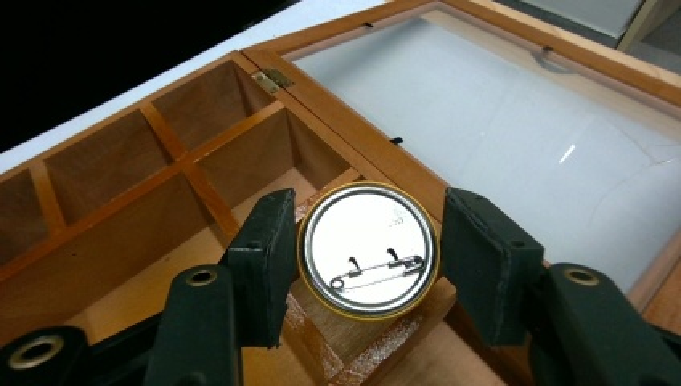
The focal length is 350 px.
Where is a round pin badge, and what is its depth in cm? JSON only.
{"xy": [370, 242], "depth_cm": 9.1}
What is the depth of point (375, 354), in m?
0.12
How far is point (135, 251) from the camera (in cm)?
18.5
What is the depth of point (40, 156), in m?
0.19
